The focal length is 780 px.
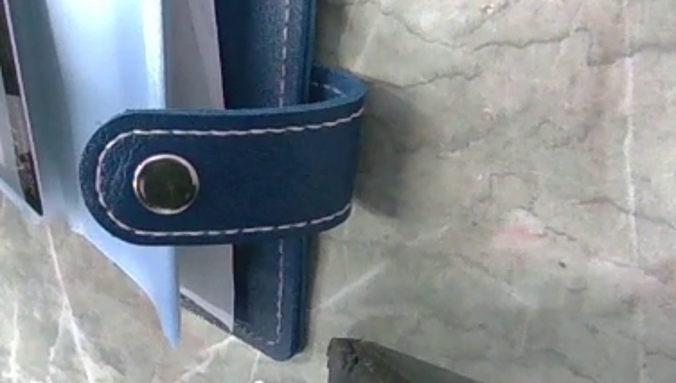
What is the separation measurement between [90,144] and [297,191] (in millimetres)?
32

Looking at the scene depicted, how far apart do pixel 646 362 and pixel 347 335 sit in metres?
0.06

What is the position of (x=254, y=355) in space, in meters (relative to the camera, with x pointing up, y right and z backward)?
(-0.037, -0.019, -0.173)

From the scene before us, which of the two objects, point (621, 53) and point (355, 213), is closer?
point (621, 53)

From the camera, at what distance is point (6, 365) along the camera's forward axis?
0.29m

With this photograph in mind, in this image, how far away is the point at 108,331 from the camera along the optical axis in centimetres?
21.7

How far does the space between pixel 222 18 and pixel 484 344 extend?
69mm

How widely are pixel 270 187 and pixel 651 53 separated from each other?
0.05m

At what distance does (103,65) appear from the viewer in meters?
0.15

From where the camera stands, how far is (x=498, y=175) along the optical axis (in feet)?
0.40

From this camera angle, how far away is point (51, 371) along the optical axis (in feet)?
0.84

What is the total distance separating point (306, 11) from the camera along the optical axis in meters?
0.13

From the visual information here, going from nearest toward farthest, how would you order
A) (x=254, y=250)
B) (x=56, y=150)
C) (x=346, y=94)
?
1. (x=346, y=94)
2. (x=254, y=250)
3. (x=56, y=150)

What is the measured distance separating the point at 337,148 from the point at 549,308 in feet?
0.13

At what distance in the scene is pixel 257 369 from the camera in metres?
0.17

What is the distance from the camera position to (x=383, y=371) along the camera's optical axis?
0.402 ft

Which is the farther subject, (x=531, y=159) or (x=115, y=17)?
(x=115, y=17)

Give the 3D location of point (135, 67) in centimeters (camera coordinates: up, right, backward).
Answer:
(2.3, -3.7, -13.9)

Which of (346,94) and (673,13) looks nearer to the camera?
(673,13)

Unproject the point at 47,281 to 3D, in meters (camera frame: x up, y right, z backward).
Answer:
(-0.028, -0.092, -0.236)

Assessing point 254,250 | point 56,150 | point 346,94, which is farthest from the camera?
point 56,150

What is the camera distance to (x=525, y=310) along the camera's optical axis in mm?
124
